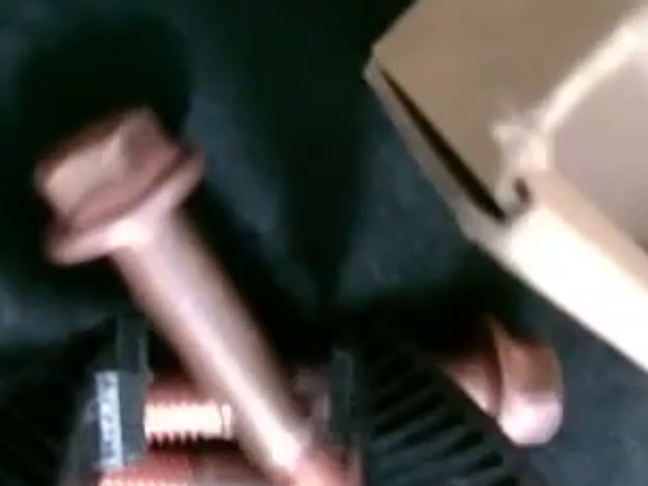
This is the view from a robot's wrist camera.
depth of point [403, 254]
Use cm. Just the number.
13.3

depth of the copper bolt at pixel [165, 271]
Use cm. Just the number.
11.1

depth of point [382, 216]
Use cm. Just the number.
13.0

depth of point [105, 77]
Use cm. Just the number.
11.4

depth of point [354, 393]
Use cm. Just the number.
11.3

